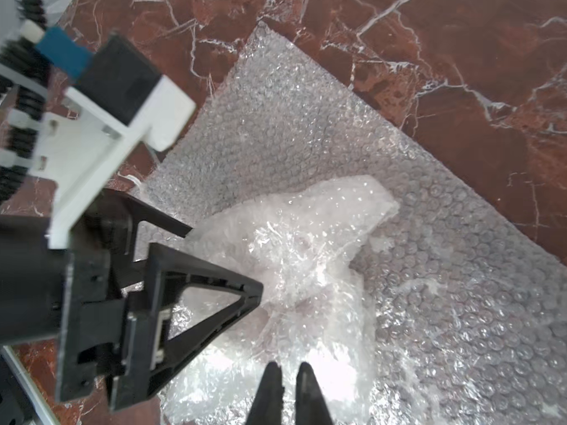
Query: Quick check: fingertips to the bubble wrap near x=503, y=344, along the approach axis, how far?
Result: 8.9 cm
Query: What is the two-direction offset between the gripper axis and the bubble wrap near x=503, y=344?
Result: Right: 16.3 cm, down: 9.1 cm
